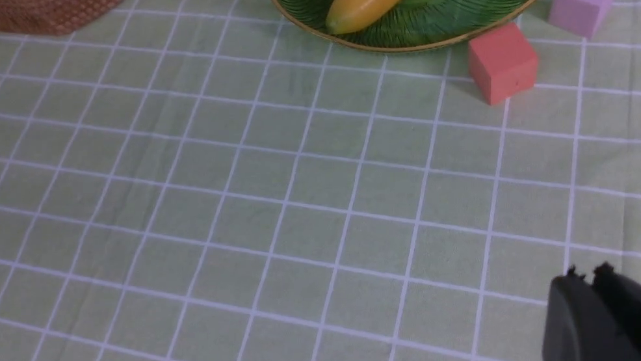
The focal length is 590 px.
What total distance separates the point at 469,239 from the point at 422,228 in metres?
0.032

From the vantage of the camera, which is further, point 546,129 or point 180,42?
point 180,42

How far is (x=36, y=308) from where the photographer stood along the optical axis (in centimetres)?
43.4

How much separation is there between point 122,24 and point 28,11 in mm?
74

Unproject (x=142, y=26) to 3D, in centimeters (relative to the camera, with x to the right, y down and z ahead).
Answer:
(-15.7, -13.6, 53.3)

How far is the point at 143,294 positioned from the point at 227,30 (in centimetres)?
23.2

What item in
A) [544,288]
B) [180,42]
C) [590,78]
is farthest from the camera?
[180,42]

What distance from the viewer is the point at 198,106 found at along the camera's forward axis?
1.579ft

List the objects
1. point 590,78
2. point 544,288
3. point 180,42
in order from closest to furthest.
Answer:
point 544,288
point 590,78
point 180,42

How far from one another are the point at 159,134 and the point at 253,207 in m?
0.108

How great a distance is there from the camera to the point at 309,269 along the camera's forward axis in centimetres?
39.8

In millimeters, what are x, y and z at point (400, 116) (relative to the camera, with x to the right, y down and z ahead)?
(59, -48, 434)

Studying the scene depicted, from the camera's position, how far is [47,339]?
0.421m

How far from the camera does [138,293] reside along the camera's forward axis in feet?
1.376

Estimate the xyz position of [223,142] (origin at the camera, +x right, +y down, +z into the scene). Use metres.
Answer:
(-0.074, -0.029, 0.460)

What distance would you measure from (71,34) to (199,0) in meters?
0.121

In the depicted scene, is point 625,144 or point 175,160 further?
point 175,160

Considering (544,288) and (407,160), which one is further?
(407,160)

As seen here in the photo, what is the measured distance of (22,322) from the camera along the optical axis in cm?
43.1

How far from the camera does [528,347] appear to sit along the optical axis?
342 millimetres

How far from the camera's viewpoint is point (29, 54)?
1.803 ft

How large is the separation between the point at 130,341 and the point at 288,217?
13.3 centimetres

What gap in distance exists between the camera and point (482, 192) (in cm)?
39.3
